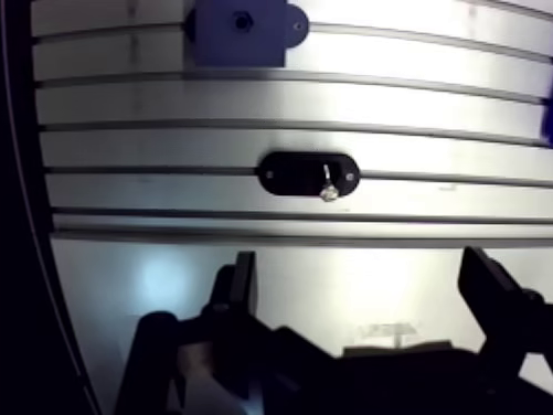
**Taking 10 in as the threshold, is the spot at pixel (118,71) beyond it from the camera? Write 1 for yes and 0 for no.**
1

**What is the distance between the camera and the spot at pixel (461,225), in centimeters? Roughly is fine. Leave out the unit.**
46

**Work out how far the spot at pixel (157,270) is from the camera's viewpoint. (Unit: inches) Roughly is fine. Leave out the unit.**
19

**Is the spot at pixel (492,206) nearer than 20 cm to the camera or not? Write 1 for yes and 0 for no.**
0

